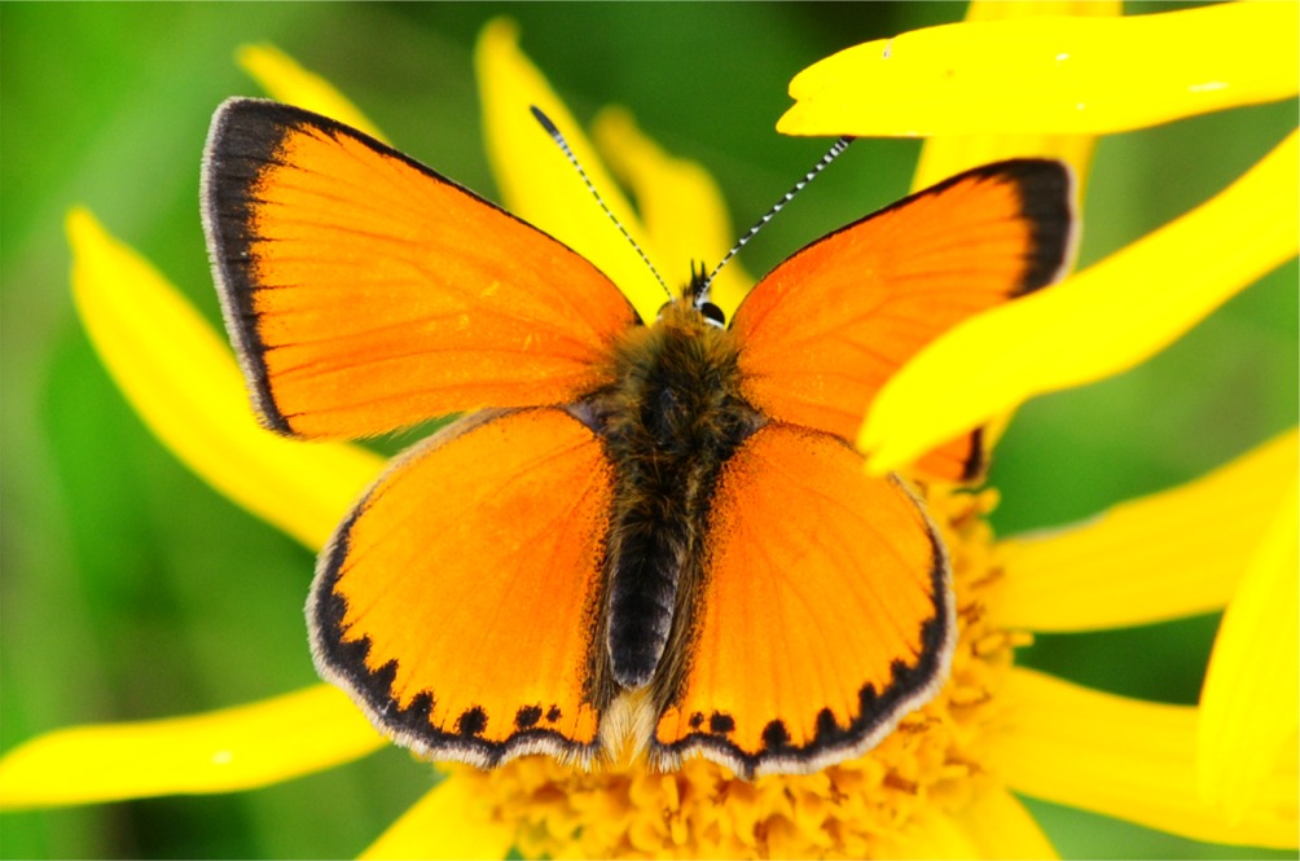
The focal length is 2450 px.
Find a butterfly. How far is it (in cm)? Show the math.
Position in the image: (605, 457)
Edges: (228, 326), (949, 567)
Size in pixels = √((949 - 228)² + (567 - 326)²) = 760 px
Actual size ≈ 2.8 cm
Distance = focal length · actual size / size in pixels = 2450 · 2.8 / 760 = 9.0 cm
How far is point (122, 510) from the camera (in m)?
0.121
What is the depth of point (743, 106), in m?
0.128
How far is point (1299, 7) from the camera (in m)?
0.082
